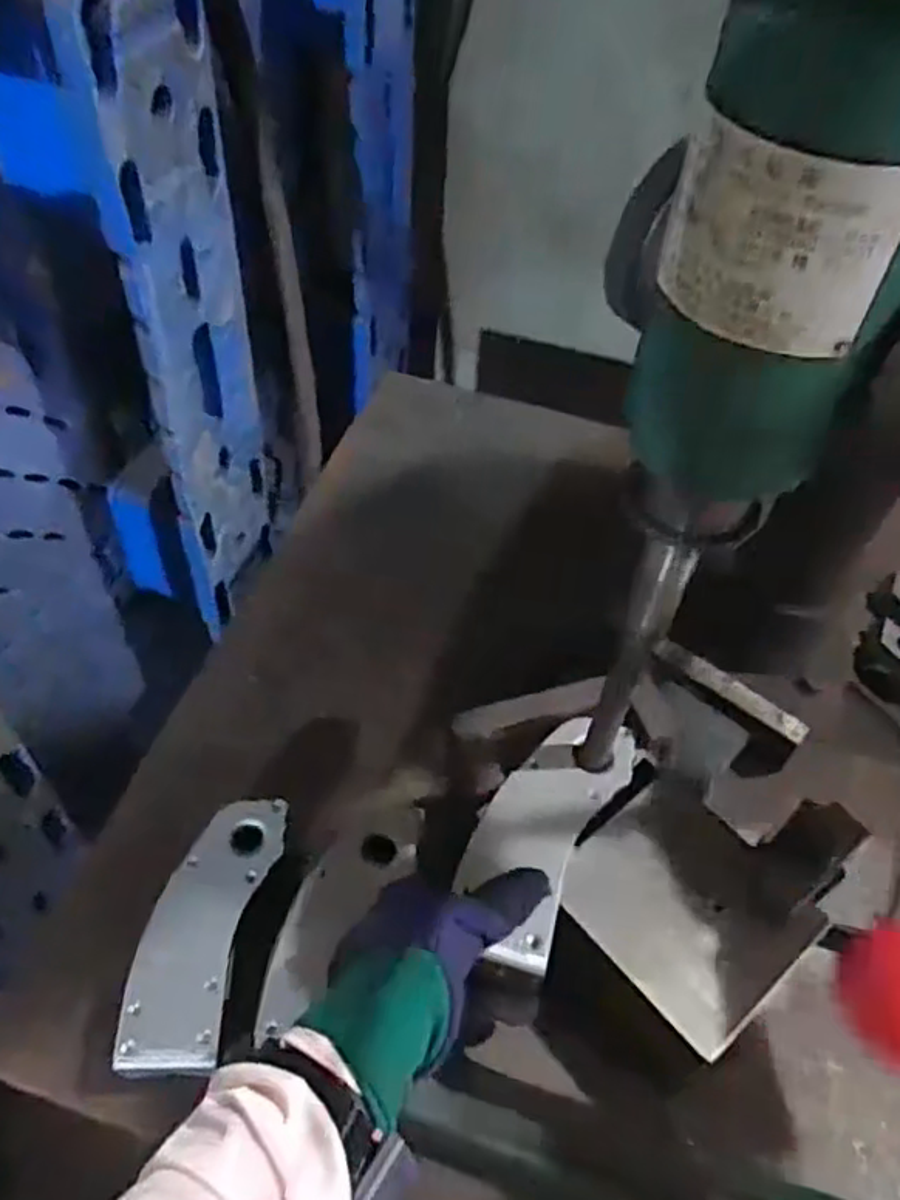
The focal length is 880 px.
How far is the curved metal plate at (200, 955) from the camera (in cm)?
58.1
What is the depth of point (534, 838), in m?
0.53
